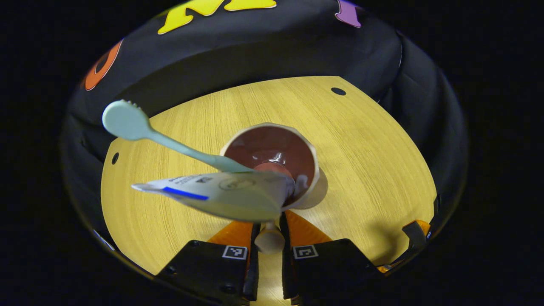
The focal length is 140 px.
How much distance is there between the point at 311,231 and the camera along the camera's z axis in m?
0.085

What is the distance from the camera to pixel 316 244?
6.6 cm

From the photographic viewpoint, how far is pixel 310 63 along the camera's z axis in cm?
36.5

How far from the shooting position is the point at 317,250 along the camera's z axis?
59 mm

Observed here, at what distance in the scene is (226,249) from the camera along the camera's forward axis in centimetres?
6.1

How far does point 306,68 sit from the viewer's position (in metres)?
0.383

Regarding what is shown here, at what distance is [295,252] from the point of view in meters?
0.060

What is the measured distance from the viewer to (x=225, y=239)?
0.074 metres

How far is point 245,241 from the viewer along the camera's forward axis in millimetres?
75
